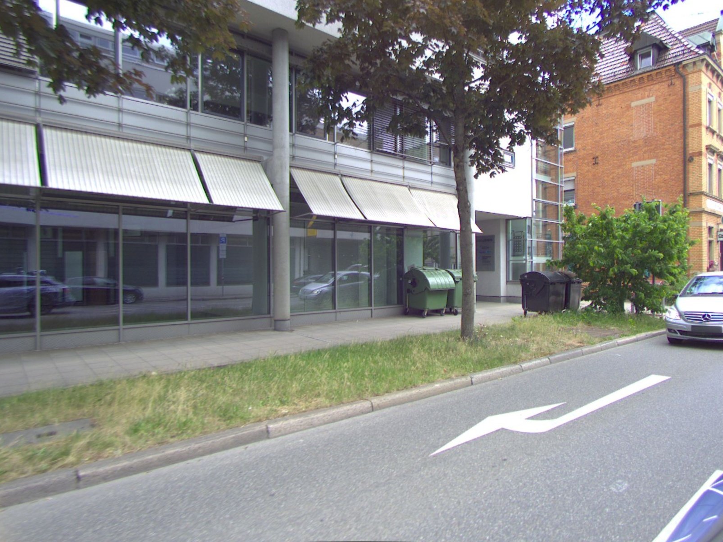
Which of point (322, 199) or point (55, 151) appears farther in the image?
point (322, 199)

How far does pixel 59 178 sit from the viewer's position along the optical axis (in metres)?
7.46

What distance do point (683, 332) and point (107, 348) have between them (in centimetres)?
1169

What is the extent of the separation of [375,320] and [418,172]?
5129 millimetres

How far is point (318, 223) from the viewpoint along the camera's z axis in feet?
43.9

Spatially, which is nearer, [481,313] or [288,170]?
[288,170]

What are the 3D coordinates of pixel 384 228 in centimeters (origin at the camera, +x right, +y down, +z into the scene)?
(79, -140, 1532)

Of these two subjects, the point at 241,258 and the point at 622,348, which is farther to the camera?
the point at 241,258

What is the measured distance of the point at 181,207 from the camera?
388 inches

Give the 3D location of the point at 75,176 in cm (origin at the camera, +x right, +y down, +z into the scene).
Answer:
(-491, -155, 767)

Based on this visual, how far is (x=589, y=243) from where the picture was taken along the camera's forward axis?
12882 millimetres

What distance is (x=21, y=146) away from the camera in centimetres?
756

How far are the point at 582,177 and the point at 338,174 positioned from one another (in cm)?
1916

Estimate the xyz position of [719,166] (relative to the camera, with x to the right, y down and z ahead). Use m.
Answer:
(18.27, -5.15, 22.84)

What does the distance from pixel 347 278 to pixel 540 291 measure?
19.5ft

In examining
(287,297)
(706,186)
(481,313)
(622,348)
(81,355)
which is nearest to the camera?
(81,355)

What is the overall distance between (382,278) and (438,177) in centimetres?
391

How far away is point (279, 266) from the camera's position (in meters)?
10.7

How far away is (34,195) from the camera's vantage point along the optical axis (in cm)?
821

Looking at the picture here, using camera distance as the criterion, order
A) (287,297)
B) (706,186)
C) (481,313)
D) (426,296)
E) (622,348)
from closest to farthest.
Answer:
1. (622,348)
2. (287,297)
3. (426,296)
4. (481,313)
5. (706,186)

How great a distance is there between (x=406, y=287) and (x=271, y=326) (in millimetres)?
4845

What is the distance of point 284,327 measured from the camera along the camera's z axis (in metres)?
10.7

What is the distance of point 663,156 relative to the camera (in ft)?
74.5
